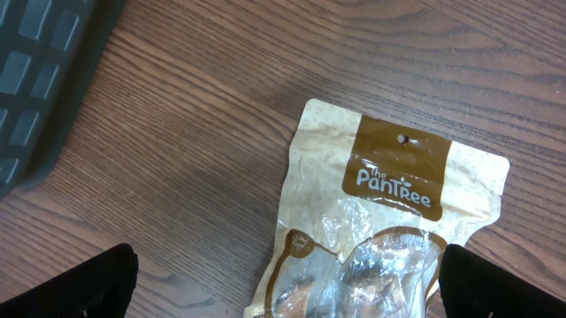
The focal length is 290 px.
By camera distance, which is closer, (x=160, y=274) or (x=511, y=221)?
(x=511, y=221)

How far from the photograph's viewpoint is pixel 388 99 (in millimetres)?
220

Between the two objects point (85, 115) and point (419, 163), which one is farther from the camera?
point (85, 115)

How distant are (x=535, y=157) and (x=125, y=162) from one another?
0.324 meters

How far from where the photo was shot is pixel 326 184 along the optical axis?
8.05 inches

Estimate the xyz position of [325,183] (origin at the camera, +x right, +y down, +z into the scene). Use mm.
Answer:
(29, 17, 205)

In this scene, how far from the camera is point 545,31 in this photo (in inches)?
8.18

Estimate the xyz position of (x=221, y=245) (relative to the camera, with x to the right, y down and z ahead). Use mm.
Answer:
(-52, 71, 238)

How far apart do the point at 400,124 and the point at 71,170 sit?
281 mm

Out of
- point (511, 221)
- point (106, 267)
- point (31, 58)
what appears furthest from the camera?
point (511, 221)

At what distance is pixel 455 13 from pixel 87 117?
0.310 m

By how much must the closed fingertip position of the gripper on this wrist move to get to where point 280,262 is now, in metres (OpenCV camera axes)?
(-0.001, 0.044, 0.123)

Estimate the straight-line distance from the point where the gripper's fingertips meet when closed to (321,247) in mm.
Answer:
121

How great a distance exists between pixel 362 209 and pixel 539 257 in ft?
0.468

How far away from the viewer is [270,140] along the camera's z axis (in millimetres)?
231

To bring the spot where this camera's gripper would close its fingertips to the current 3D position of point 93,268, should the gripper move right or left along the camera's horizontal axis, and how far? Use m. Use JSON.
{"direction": "left", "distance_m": 0.049}

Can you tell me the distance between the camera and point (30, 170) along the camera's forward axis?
23.6 centimetres

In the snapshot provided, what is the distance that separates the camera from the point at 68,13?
0.188 m

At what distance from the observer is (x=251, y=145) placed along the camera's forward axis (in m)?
0.232

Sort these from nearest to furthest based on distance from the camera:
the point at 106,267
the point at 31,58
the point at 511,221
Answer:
the point at 106,267, the point at 31,58, the point at 511,221

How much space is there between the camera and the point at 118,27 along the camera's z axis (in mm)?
242

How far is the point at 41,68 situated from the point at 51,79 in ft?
0.041

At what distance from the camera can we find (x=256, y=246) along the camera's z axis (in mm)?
235

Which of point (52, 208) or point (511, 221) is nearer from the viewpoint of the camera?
point (511, 221)

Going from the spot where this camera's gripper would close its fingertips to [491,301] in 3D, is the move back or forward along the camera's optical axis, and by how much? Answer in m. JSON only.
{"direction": "back", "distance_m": 0.030}

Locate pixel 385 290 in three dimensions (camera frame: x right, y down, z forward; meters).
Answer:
(0.072, 0.092, 0.202)

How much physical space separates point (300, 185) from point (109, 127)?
0.563ft
